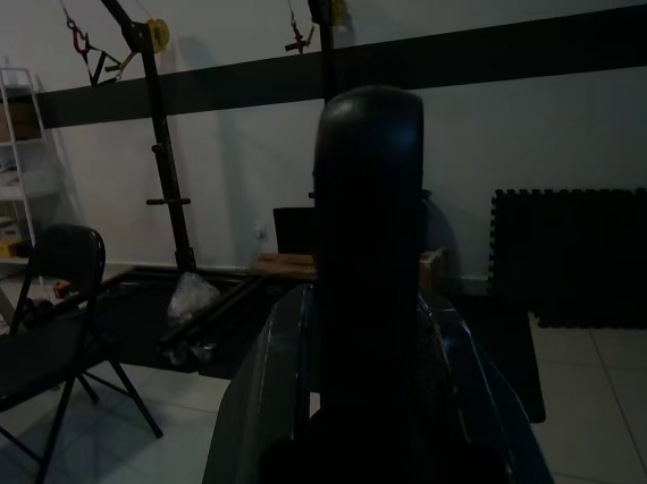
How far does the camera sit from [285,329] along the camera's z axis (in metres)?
0.08

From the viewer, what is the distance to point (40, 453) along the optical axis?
4.208 feet

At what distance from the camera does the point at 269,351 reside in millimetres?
77

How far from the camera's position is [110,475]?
116.9 centimetres

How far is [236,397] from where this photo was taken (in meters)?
0.07

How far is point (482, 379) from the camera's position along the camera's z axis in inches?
2.78

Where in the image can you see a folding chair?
[42,358]

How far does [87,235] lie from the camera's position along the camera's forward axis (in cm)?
118.8

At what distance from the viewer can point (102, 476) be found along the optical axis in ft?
3.85

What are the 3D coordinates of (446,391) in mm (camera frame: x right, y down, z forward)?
(19, 24, 70)

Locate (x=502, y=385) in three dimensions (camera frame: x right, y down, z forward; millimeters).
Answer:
(29, 23, 73)
